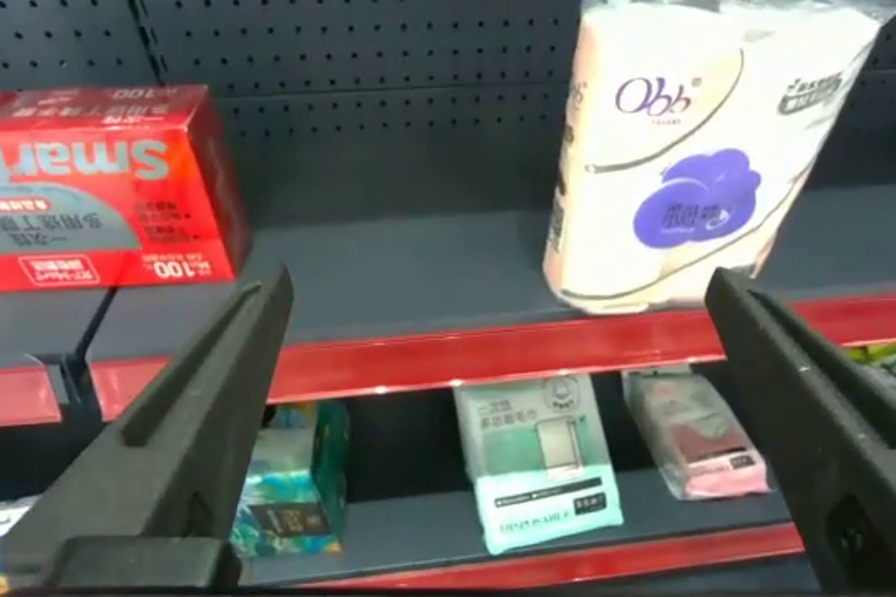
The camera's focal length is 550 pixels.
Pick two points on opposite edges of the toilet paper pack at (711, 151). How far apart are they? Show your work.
Actual size ≈ 15.0 cm
Edges: (565, 131), (811, 166)
Size in the image = sqrt((811 - 565)^2 + (166 - 131)^2) = 248 px
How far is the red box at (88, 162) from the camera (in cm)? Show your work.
Actual size ≈ 13.2 cm
Edges: (87, 90), (91, 286)
Size in the image = sqrt((91 - 87)^2 + (286 - 90)^2) = 196 px
Depth = focal length * actual size / size in the image = 550 * 13.2 / 196 = 37.0 cm
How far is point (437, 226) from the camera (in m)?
0.46
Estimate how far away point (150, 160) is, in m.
0.34
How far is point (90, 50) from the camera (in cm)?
48.6
